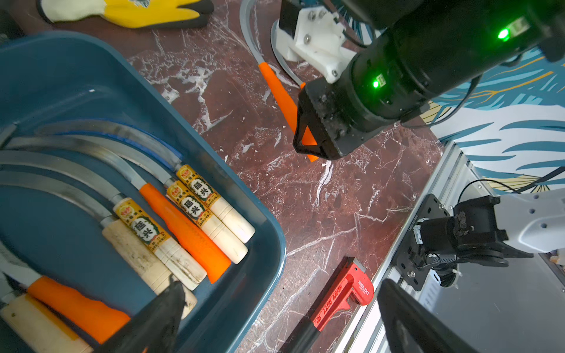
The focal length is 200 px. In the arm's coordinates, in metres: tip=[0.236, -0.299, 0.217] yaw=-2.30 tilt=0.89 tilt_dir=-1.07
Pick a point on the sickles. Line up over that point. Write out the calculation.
Sickles: at (183, 226)
Going straight down, the gripper lands at: (228, 266)
Gap right in the image ≈ -0.058 m
Gap up in the image ≈ 0.046 m
Image right, in the arm's axes = (cos(yaw), sin(yaw)) = (cos(-2.30), sin(-2.30)) = (-0.666, -0.746)
Image up, in the arm's axes = (-sin(yaw), cos(yaw)) = (0.746, -0.666)
Move = gap right × image right + gap up × image up = -0.058 × (-0.666, -0.746) + 0.046 × (0.746, -0.666) = (0.073, 0.013) m
Goal = tip + move = (0.236, -0.299) + (0.073, 0.013) = (0.309, -0.286) m
Distance to move = √(0.073² + 0.013²) = 0.074 m
Lined up before the move (within 0.02 m)? 0.074 ≥ 0.02, so no
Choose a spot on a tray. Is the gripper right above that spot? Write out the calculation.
Tray: at (76, 71)
Going straight down, the gripper lands at: (228, 266)
Gap right in the image ≈ -0.201 m
Gap up in the image ≈ 0.211 m
Image right, in the arm's axes = (cos(yaw), sin(yaw)) = (cos(-2.30), sin(-2.30)) = (-0.666, -0.746)
Image up, in the arm's axes = (-sin(yaw), cos(yaw)) = (0.746, -0.666)
Move = gap right × image right + gap up × image up = -0.201 × (-0.666, -0.746) + 0.211 × (0.746, -0.666) = (0.291, 0.009) m
Goal = tip + move = (0.236, -0.299) + (0.291, 0.009) = (0.527, -0.290) m
Distance to move = √(0.291² + 0.009²) = 0.291 m
Lined up (within 0.02 m)? 0.291 ≥ 0.02, so no
